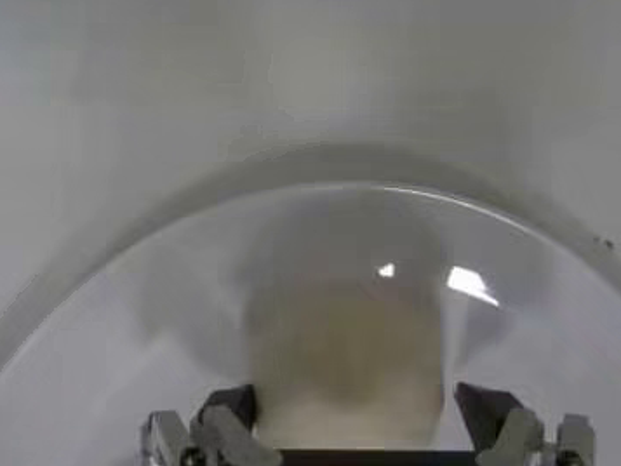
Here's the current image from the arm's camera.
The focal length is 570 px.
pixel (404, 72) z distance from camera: 26 cm
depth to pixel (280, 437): 23 cm
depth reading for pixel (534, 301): 23 cm
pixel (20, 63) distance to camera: 24 cm
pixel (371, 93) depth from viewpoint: 26 cm
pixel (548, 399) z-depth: 24 cm
